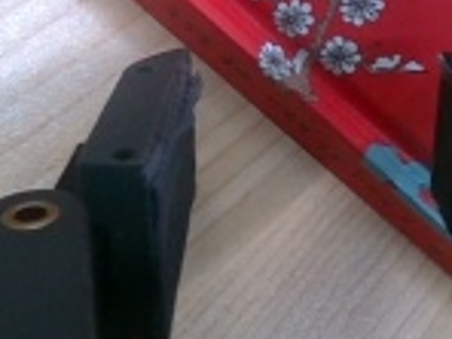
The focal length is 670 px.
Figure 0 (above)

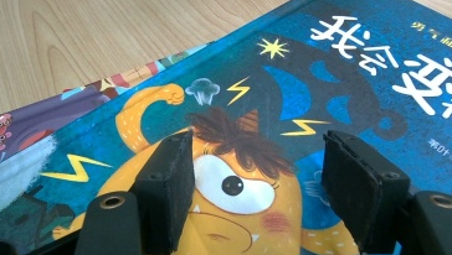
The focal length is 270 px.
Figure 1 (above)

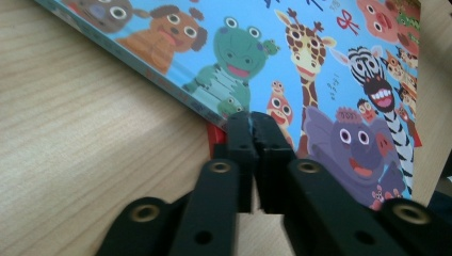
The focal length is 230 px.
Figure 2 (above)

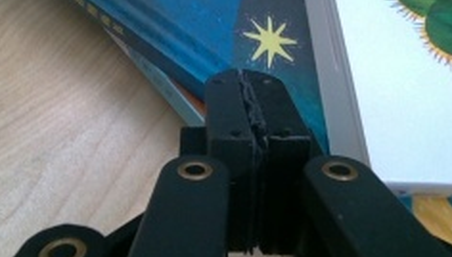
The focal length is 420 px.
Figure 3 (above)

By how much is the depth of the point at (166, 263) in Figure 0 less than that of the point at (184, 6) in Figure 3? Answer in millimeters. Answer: 46 mm
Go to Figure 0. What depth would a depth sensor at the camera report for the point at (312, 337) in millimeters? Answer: approx. 115 mm
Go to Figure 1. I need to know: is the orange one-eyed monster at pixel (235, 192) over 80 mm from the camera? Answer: yes
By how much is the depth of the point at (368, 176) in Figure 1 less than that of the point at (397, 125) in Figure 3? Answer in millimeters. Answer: 27 mm
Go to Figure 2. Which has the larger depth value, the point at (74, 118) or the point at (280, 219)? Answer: the point at (280, 219)
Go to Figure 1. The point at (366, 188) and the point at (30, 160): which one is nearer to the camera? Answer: the point at (366, 188)
